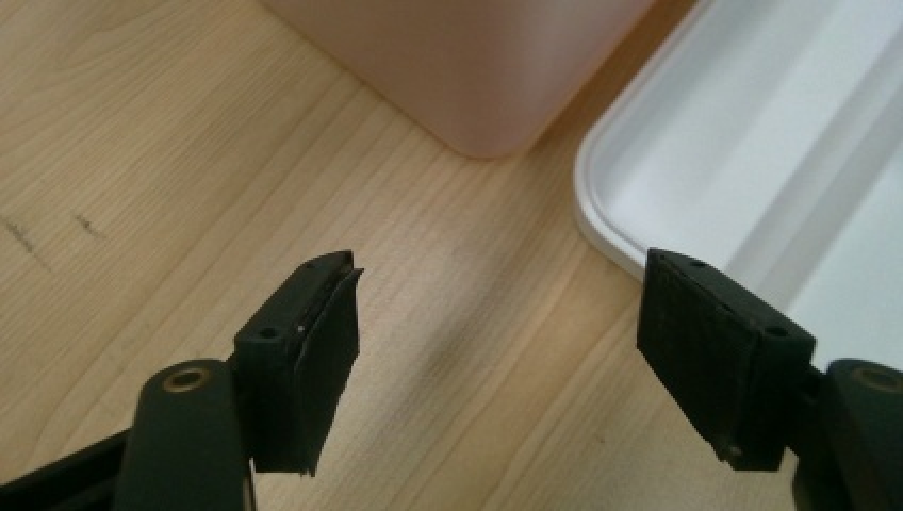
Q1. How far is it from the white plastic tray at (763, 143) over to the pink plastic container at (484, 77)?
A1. About 4.6 inches, straight-line.

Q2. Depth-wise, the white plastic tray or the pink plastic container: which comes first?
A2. The pink plastic container is nearer the lens.

